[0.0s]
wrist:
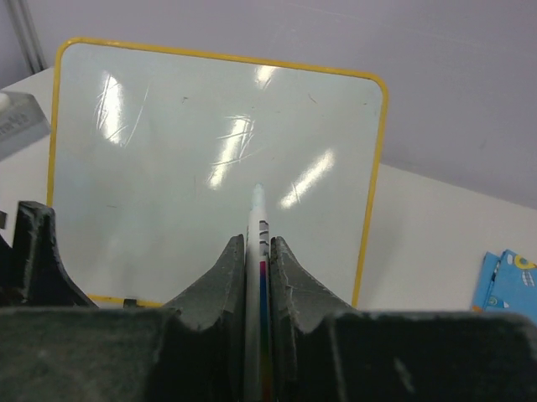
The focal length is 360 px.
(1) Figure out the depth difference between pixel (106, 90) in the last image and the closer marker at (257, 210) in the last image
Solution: ~20.3 cm
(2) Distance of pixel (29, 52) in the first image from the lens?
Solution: ~82.9 cm
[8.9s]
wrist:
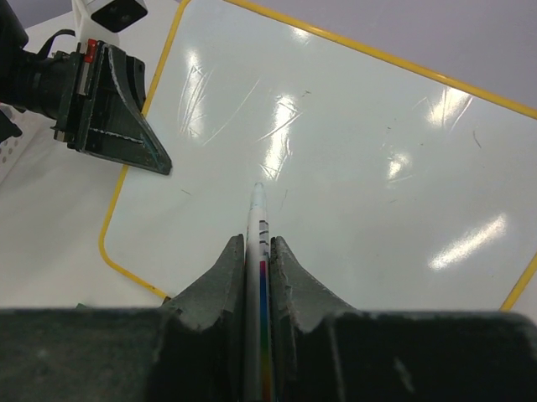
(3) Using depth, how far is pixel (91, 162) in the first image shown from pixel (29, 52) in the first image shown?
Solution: ~64.9 cm
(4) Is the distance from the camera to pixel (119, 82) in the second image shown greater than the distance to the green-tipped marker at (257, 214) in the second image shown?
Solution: Yes
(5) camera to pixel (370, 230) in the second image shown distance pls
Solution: ~28.3 cm
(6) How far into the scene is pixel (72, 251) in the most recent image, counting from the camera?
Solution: ~40.2 cm
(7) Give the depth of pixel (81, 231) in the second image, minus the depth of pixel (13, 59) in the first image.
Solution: -39.3 cm
